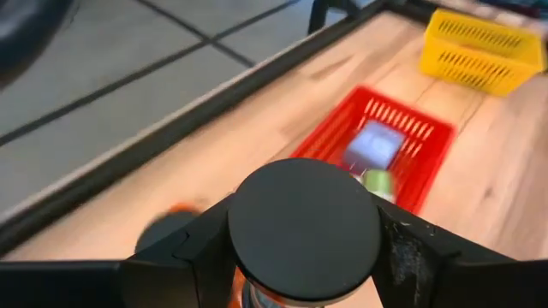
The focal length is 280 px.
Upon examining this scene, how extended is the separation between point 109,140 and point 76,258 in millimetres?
1399

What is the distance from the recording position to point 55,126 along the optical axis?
1.504m

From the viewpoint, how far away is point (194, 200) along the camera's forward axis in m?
0.282

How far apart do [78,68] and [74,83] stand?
16.1 centimetres

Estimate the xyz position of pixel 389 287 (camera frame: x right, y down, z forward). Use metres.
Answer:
(0.033, 0.038, 0.080)

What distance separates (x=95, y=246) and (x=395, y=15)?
0.633 m

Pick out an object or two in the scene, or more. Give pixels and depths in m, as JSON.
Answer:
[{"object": "orange basket", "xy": [182, 210], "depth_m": 0.161}]

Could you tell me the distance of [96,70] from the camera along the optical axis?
181.8cm

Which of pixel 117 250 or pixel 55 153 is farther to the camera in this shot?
pixel 55 153

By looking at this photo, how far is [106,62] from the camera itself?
6.150ft

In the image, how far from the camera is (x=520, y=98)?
405 mm

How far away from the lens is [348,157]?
0.304m

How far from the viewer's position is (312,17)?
0.555 meters

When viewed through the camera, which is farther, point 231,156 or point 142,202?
point 231,156

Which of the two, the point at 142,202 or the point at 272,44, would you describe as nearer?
the point at 142,202

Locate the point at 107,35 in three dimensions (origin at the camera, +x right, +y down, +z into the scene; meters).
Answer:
(-1.285, -0.927, 2.094)

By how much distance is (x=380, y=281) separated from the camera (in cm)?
8.5

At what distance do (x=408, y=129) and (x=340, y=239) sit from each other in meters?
0.270
